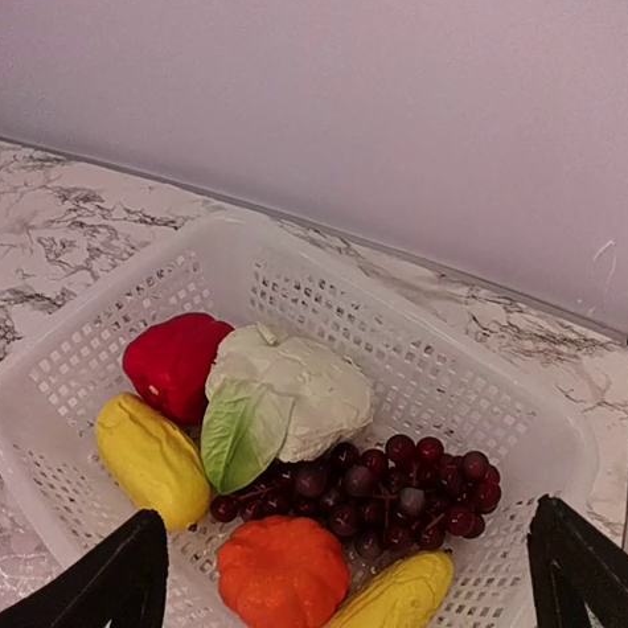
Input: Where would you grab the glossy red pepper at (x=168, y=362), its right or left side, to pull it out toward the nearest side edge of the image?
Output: left
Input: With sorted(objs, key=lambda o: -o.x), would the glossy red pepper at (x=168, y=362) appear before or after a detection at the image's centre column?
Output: after
